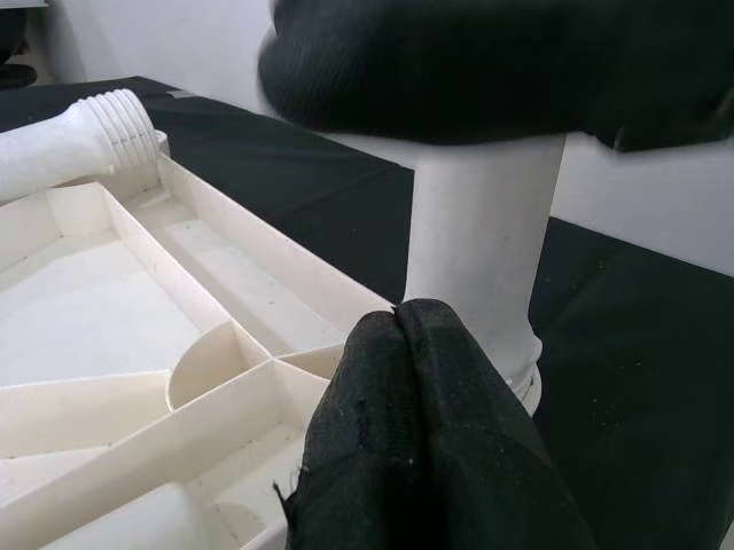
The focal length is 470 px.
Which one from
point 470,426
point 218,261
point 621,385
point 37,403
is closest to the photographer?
point 470,426

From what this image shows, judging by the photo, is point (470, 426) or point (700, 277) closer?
point (470, 426)

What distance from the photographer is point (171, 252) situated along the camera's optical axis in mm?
291

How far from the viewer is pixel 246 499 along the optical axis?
0.514 ft

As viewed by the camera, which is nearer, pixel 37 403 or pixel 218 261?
pixel 37 403

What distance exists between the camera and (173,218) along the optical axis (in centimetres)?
32.9

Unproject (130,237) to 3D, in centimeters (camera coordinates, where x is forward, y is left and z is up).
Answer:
(28.7, 14.8, 2.3)

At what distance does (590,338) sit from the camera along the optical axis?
0.252 meters

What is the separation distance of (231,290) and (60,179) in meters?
0.151

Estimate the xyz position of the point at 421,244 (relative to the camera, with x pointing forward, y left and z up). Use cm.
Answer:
(15.6, -1.7, 1.0)

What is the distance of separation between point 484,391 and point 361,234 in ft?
0.920

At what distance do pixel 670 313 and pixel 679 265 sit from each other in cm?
6.0

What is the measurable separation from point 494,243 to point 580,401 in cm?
11.4

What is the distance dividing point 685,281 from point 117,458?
324mm

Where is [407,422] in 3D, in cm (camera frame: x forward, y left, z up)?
(6.2, -0.5, -2.0)

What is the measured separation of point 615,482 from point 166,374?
18.0cm

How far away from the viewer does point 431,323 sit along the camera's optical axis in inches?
3.13

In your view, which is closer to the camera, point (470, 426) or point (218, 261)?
point (470, 426)

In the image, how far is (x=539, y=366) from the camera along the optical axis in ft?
0.769

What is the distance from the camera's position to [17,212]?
0.952 feet

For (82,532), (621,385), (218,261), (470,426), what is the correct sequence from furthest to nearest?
1. (218,261)
2. (621,385)
3. (82,532)
4. (470,426)

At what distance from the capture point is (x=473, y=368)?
0.223 ft

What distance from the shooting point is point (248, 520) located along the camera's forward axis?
150 mm
